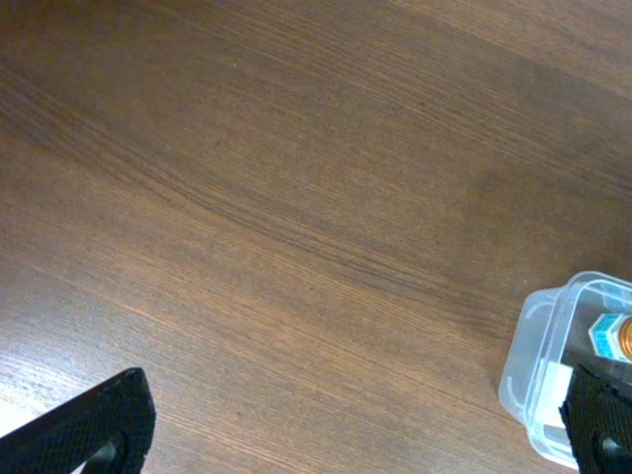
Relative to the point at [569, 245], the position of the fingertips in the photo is lower.
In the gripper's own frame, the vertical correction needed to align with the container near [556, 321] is 114 millimetres down.
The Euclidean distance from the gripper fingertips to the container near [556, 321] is 248 millimetres.
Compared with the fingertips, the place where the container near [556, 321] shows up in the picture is higher.
